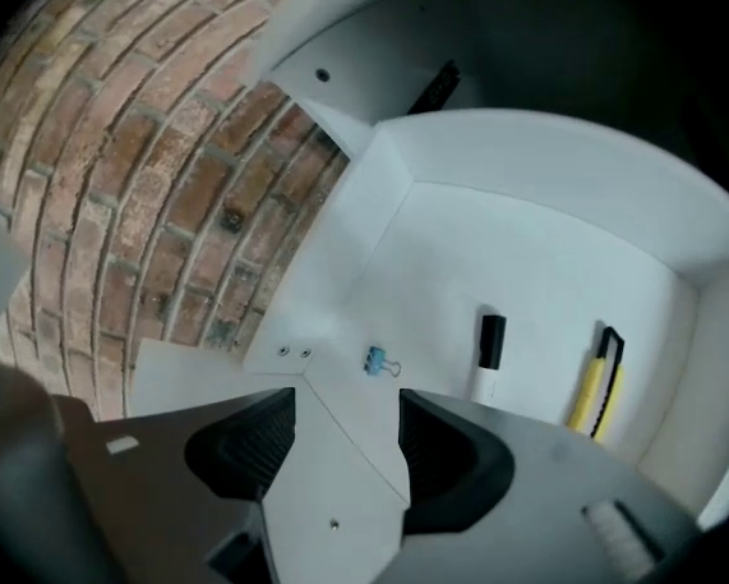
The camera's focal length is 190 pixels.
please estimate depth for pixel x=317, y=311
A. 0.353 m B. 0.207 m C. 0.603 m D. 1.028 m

B

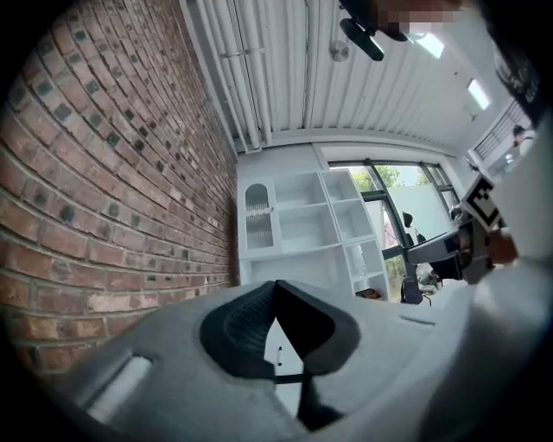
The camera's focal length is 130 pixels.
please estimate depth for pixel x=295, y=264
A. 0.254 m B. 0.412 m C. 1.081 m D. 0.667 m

C

